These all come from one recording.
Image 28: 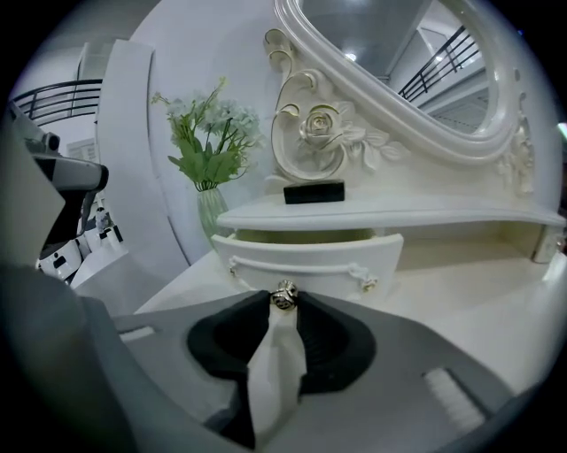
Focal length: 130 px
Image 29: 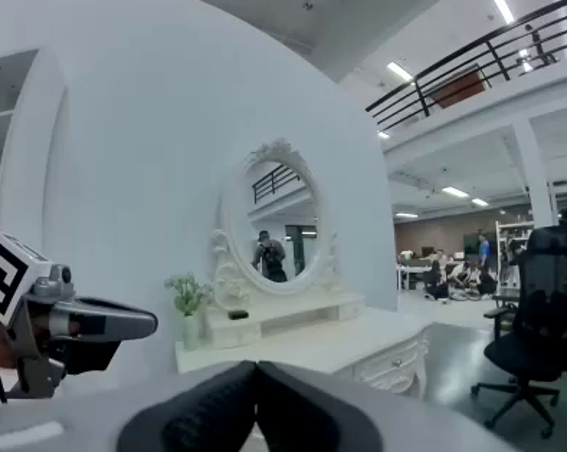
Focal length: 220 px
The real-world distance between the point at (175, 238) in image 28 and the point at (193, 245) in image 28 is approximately 14 centimeters.
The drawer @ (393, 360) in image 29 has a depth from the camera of 66 centimeters.
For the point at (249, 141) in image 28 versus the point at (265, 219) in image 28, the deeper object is the point at (249, 141) in image 28.
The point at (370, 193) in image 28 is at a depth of 14 centimeters.
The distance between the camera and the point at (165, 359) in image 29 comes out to 69 centimeters.
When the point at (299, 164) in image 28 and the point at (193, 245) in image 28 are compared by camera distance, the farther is the point at (193, 245) in image 28.
